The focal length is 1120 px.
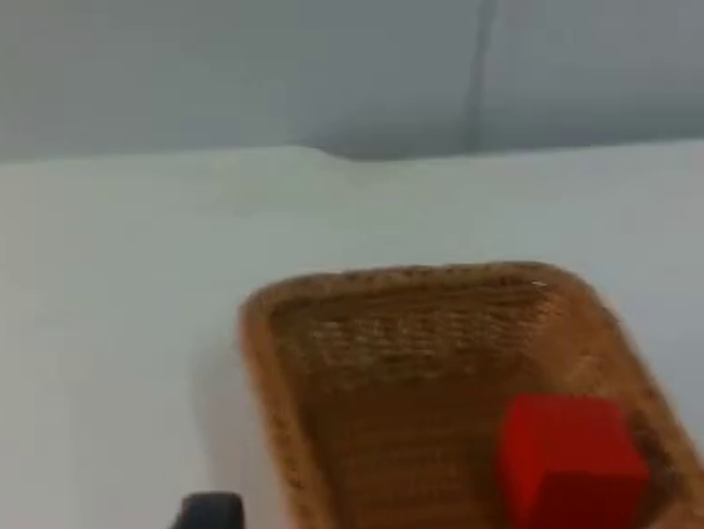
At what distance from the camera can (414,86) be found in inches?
31.89

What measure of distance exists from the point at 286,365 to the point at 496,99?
33.7 cm

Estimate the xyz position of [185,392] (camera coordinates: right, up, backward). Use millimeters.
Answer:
(-90, -70, -606)

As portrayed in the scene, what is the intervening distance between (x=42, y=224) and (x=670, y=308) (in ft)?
1.301

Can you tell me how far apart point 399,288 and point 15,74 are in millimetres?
324

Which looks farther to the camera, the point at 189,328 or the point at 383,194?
the point at 383,194

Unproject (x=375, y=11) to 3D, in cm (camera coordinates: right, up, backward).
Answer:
(1.6, 17.1, -76.4)

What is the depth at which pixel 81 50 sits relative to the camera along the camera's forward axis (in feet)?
2.427

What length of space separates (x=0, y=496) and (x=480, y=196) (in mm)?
388

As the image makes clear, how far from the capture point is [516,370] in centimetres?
62.0

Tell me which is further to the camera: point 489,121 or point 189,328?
point 489,121

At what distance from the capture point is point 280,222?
0.739 m

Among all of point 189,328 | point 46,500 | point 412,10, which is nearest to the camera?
point 46,500

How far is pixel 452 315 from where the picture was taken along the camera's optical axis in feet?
1.990

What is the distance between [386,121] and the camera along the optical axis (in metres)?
0.826

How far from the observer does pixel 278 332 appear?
0.574 meters

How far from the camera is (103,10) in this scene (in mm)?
725

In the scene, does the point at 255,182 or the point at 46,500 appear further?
the point at 255,182

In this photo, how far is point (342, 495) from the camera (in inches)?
21.50

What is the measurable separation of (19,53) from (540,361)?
1.288 ft

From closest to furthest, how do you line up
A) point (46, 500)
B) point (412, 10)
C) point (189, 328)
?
point (46, 500)
point (189, 328)
point (412, 10)

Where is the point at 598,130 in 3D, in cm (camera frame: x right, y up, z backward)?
(18.8, 10.2, -87.5)

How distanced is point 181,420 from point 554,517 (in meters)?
0.198
